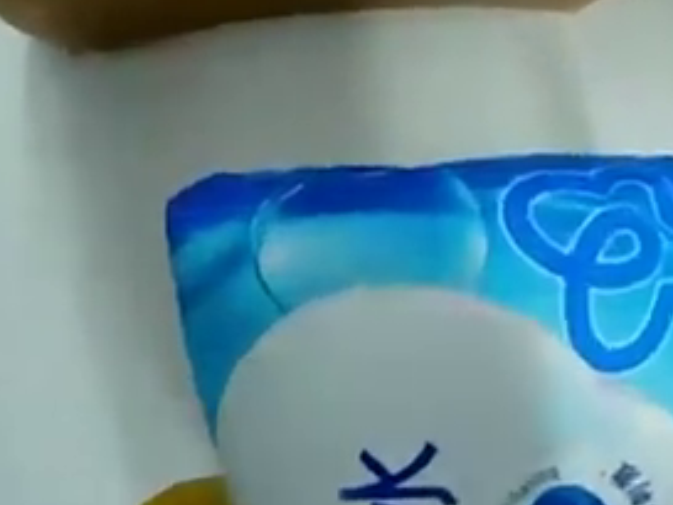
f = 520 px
Prompt: Distance of the spot at pixel column 343, row 52 from the lens? Answer in a sentence.
Response: It's roughly 131 millimeters from the lens.

Prompt: how far is it the spot at pixel column 195, row 321 to the spot at pixel column 50, row 262
Tell me briefly.
Response: About 93 millimeters, straight-line.

Prompt: If I'm looking through this camera, how far away is the spot at pixel column 252, row 213? Tell me briefly.
Response: Around 82 millimeters.

Prompt: In three-dimensional space, how far apart are the spot at pixel column 28, row 400 and the spot at pixel column 403, row 38? Tell me briefly.
Response: About 163 millimeters.

Prompt: Hey, which is nearer the camera, the spot at pixel column 50, row 262 or the spot at pixel column 195, row 321? Tell me briefly.
Response: Going with the spot at pixel column 195, row 321.

